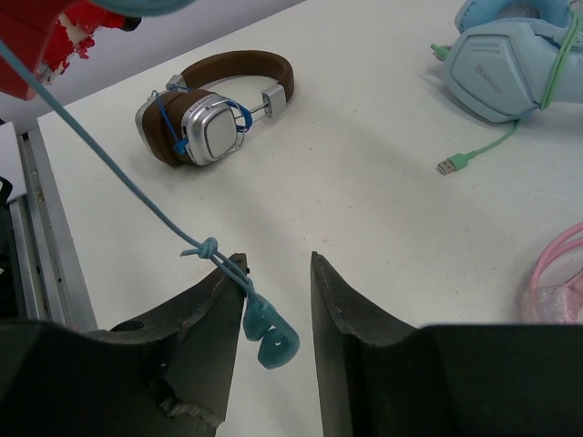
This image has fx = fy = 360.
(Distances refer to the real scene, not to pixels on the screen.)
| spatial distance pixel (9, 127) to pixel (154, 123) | 322 millimeters |
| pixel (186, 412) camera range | 72 millimeters |
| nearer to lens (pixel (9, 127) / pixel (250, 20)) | pixel (9, 127) |
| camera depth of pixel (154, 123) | 363 millimeters |
